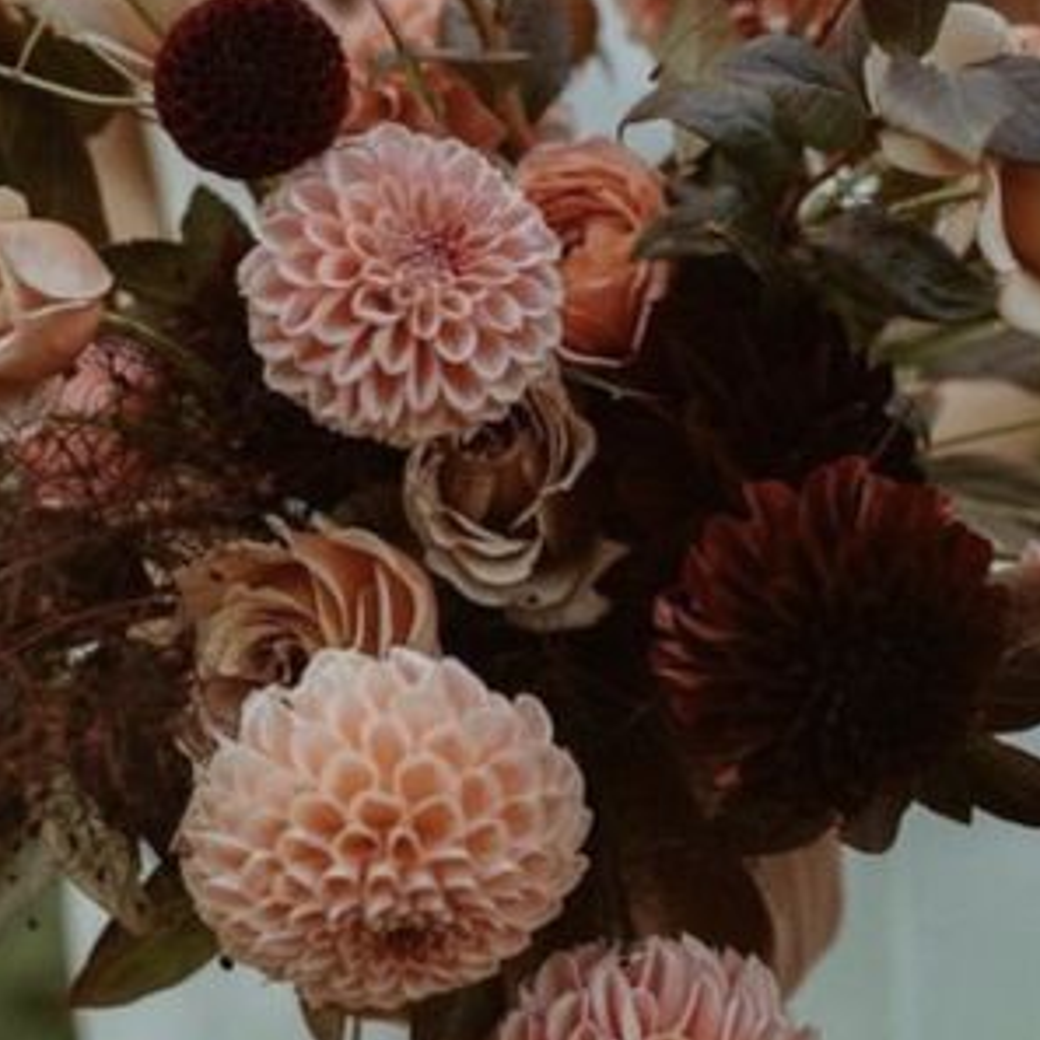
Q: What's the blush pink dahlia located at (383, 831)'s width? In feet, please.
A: 0.4 ft.
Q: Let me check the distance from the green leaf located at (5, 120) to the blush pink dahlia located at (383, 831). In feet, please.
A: 1.0 ft.
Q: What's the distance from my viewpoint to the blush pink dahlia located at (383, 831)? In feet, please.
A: 5.2 ft.
